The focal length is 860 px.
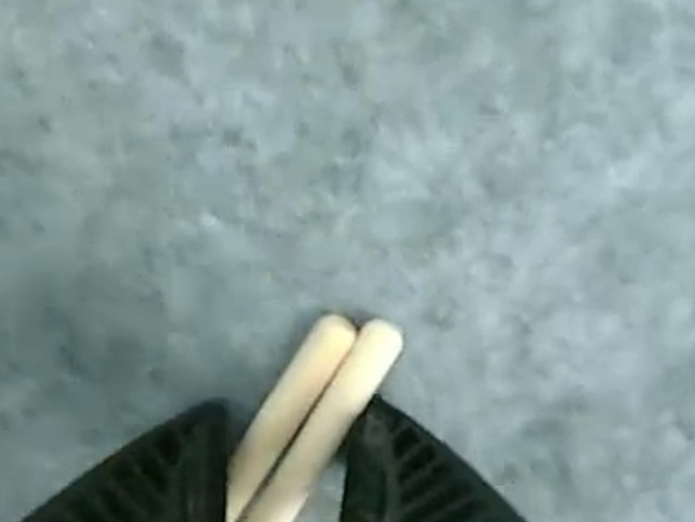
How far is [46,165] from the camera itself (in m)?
0.102

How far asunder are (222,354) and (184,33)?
42 mm

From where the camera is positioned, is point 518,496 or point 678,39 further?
point 518,496

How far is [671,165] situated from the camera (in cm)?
10.7

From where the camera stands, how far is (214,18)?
0.097 meters

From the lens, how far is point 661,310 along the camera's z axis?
115mm

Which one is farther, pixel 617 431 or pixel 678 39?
pixel 617 431

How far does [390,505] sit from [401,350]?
2.2 cm

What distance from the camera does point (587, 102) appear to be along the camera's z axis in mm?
104

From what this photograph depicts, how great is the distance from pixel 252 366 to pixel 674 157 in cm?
5.9

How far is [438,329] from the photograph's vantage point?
0.115 m

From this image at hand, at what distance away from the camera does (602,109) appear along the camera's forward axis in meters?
0.104

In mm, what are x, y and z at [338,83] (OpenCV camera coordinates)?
(-1, -21, 101)

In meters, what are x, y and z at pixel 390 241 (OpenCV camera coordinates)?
(0.005, -0.002, 0.109)

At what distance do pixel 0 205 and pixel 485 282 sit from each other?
0.062m

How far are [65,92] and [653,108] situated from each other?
0.069 m

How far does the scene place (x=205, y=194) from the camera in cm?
10.5

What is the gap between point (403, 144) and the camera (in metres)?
0.104

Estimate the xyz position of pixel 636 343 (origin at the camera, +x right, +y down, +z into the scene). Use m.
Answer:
(0.038, 0.011, 0.117)

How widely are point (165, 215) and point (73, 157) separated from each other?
13 mm

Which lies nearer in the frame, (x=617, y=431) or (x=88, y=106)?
(x=88, y=106)
